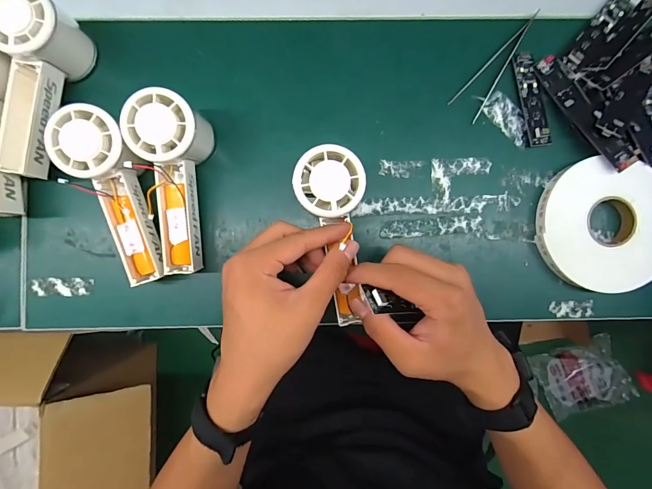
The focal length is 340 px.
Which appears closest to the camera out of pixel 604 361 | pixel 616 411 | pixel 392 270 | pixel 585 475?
pixel 392 270

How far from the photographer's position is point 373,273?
264 millimetres

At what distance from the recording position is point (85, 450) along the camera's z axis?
691 mm

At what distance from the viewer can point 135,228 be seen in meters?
0.304

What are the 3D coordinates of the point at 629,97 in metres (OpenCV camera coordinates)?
(0.281, -0.136, 0.302)

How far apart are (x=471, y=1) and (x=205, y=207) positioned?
328 millimetres

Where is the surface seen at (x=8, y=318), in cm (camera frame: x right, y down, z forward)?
(-30.2, 7.1, 34.1)

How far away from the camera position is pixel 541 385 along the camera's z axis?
107.5 cm

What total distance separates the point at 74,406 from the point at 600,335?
138.3 cm

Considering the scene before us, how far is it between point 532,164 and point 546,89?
73mm

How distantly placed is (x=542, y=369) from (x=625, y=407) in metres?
0.552

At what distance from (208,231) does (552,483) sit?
38.1 cm

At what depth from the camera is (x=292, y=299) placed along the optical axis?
0.246m

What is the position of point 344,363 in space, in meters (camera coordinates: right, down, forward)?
(0.027, 0.170, 0.496)

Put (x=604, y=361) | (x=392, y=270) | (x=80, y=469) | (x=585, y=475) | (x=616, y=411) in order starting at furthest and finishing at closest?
1. (x=616, y=411)
2. (x=604, y=361)
3. (x=80, y=469)
4. (x=585, y=475)
5. (x=392, y=270)

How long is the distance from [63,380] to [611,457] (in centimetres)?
204.6

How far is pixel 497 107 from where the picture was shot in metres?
0.326

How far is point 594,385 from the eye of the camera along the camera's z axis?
1072mm

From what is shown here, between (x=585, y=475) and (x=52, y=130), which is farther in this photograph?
(x=585, y=475)

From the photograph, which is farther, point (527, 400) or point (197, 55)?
point (197, 55)

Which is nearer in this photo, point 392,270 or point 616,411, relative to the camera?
point 392,270

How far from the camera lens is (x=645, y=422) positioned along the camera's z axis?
1265 mm

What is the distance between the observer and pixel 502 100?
32.6 cm
